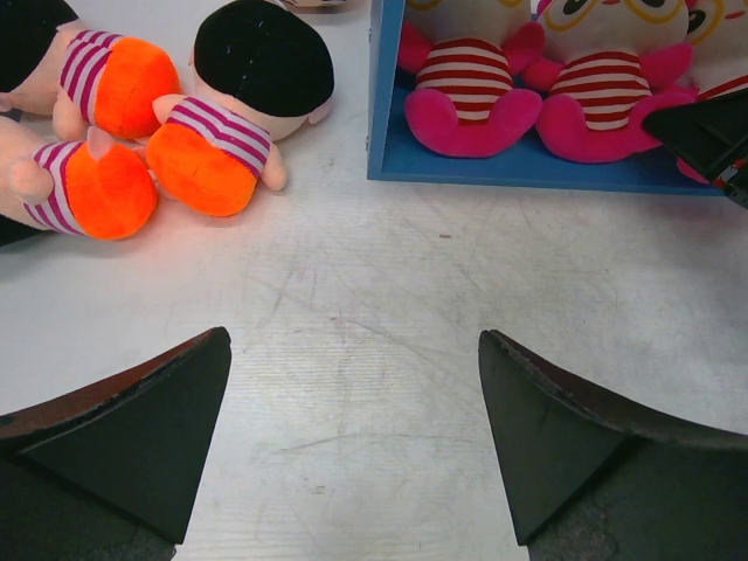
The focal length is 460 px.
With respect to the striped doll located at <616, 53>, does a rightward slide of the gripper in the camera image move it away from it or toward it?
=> toward it
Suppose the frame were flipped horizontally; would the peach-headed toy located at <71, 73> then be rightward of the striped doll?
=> yes
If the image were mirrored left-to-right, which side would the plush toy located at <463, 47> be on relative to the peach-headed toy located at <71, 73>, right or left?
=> left
